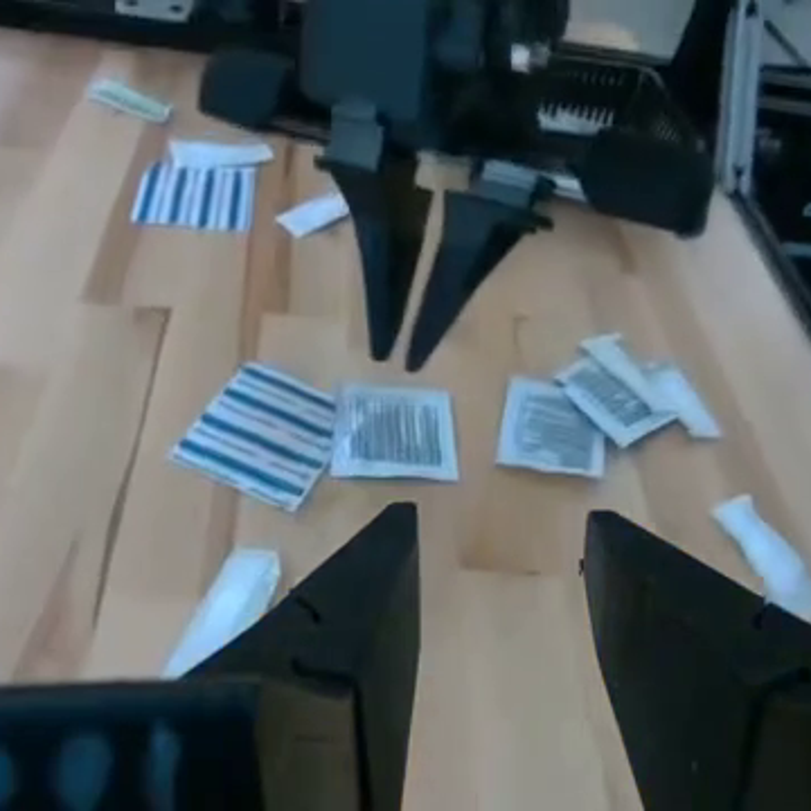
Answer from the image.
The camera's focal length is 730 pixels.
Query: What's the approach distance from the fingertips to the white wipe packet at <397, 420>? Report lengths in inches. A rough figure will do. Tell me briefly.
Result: I'd say 8 in.
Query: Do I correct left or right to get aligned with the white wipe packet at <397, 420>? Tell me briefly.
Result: The answer is left.
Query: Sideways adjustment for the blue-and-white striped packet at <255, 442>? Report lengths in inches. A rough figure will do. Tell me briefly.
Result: That's 4 in to the left.
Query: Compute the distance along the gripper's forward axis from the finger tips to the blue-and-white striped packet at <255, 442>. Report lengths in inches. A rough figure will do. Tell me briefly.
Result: 7 in forward.
